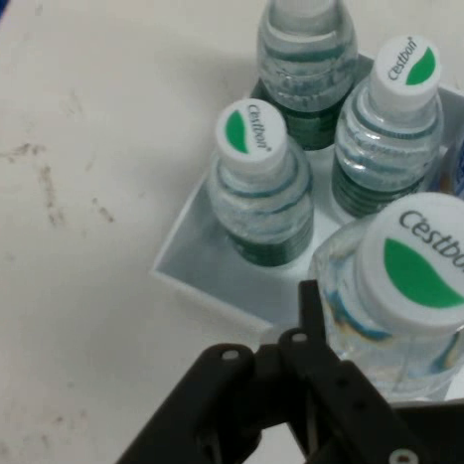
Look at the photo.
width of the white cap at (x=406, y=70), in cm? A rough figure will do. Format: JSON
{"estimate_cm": 3}
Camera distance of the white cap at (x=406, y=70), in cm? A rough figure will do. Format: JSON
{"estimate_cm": 27}
